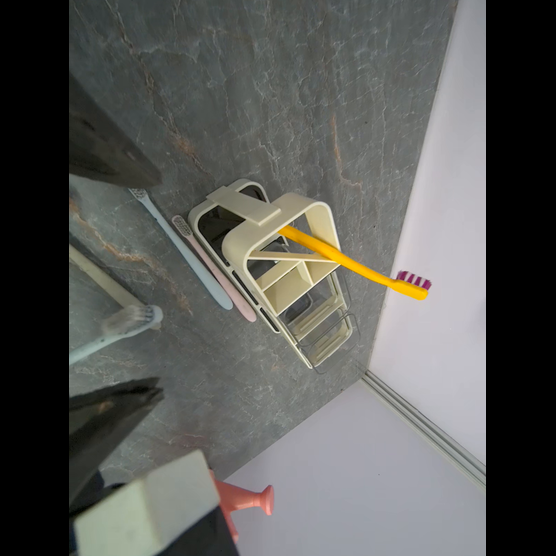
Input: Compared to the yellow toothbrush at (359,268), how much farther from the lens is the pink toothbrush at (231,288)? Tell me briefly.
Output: By about 108 millimeters.
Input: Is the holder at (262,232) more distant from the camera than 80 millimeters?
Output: yes
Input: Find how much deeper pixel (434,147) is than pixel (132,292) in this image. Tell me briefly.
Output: Pixel (434,147) is 161 millimeters farther back.
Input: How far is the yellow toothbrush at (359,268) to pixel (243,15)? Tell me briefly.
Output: Straight line: 223 millimeters.
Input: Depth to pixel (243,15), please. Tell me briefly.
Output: About 191 millimeters from the camera.
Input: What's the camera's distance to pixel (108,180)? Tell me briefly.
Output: It's 94 millimeters away.
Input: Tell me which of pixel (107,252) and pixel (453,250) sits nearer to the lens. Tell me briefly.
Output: Looks like pixel (107,252).
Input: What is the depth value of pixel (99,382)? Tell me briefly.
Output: It's roughly 267 millimeters from the lens.
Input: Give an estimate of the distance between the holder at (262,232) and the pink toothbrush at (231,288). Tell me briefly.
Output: Around 155 millimeters.
